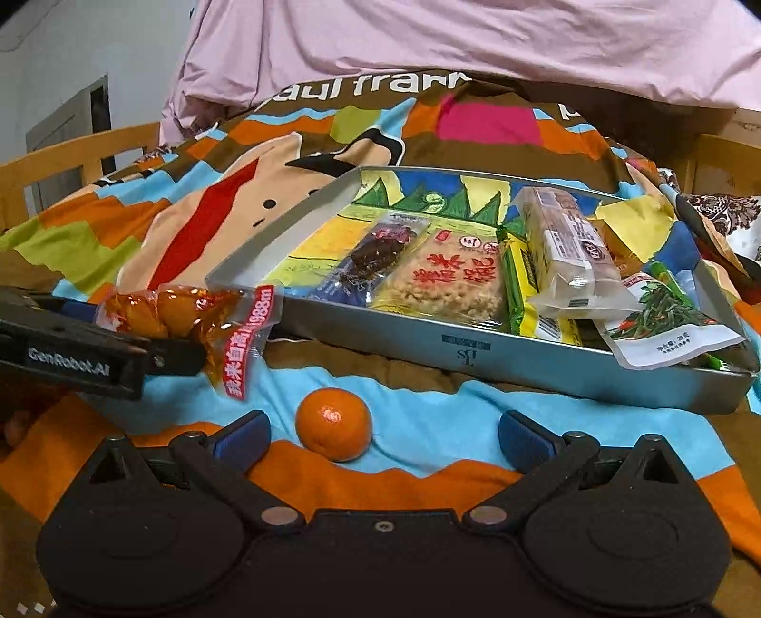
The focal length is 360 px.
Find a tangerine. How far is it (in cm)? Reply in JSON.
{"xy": [334, 421], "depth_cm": 13.9}
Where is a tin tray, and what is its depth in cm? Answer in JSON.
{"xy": [490, 355], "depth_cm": 16.0}
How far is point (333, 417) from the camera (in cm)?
13.9
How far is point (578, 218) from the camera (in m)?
0.189
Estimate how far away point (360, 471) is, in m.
0.138
